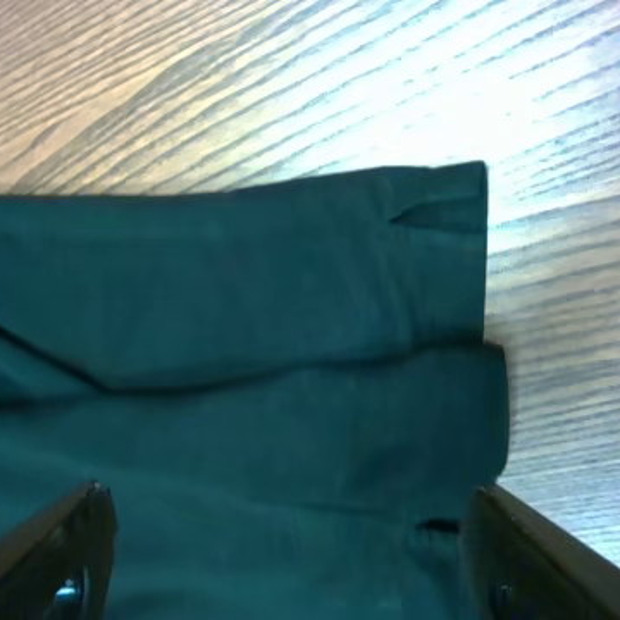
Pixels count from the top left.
Operator: distance left right from fingers to the fabric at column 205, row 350?
Robot: Left: 1.7 inches
Operator: Distance the end effector must still advance to come level with the fabric?
Robot: Approx. 7.4 inches
